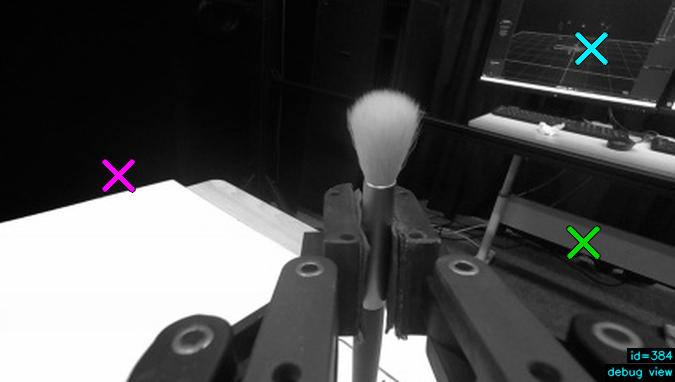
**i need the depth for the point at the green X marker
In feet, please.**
4.8 feet.

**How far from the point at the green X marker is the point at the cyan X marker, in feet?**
2.5 feet.

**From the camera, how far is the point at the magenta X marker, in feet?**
4.1 feet.

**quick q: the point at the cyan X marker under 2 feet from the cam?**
Nope.

